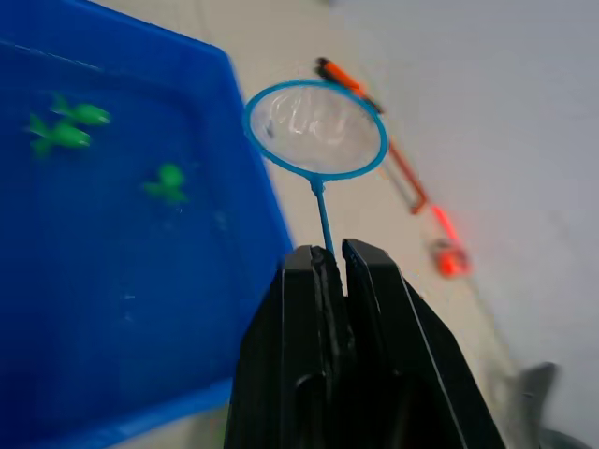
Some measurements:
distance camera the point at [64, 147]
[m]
0.275m

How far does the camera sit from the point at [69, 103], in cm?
29.5cm

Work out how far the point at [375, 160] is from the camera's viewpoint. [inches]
7.4in

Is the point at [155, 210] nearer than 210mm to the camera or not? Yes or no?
no

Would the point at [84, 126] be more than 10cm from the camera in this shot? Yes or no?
yes

